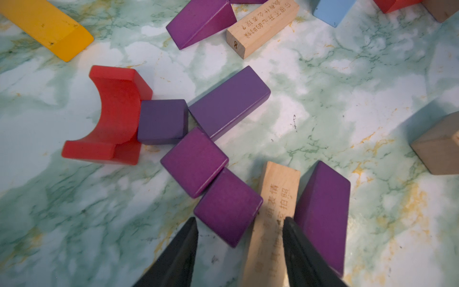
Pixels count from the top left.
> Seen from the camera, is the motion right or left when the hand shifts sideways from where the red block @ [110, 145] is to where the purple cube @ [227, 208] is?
Right.
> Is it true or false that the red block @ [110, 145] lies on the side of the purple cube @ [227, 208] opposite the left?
False.
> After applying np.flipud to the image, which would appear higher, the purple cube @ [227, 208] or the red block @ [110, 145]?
The purple cube.
